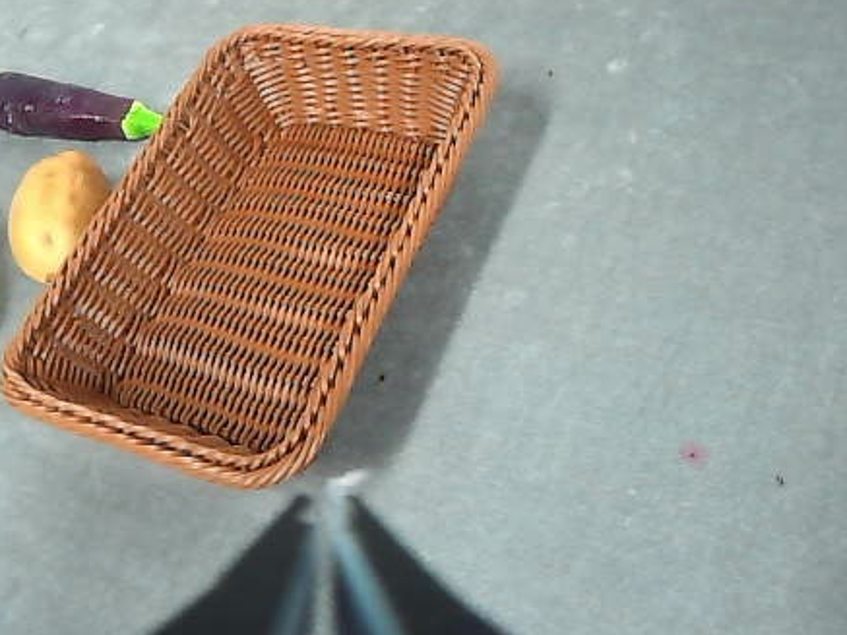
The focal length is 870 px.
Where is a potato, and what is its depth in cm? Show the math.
Position in the image: (61, 190)
Edges: (17, 260), (86, 155)
Apparent size = sqrt((86 - 17)**2 + (260 - 155)**2) = 126 px
Physical size ~ 8.3 cm
Depth = focal length * physical size / apparent size = 870 * 8.3 / 126 = 57.3 cm
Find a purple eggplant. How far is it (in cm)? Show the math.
Position in the image: (22, 103)
Edges: (60, 137), (71, 83)
Apparent size = sqrt((71 - 60)**2 + (137 - 83)**2) = 55 px
Physical size ~ 3.9 cm
Depth = focal length * physical size / apparent size = 870 * 3.9 / 55 = 61.7 cm
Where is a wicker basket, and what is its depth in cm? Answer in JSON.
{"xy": [198, 339], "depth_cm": 51.3}
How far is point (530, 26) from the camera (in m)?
0.59
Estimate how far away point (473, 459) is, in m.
0.43
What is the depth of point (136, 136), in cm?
62.9
